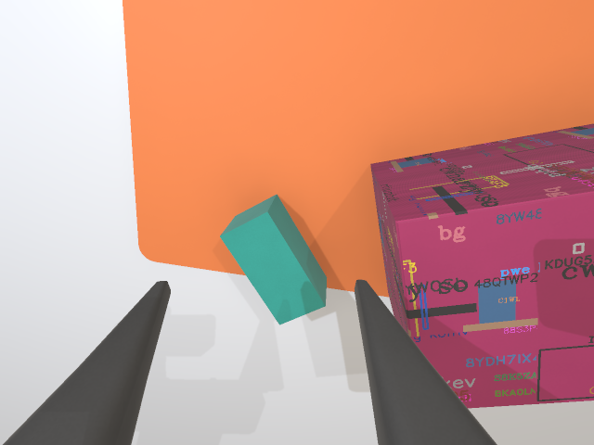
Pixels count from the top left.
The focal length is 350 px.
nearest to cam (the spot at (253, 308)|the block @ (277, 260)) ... the block @ (277, 260)
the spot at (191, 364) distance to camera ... 0.285 m
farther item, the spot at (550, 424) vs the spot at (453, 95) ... the spot at (550, 424)
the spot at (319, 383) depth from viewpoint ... 0.279 m
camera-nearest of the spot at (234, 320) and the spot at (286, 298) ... the spot at (286, 298)
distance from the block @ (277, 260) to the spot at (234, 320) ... 0.089 m
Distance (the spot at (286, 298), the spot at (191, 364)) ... 0.130 m
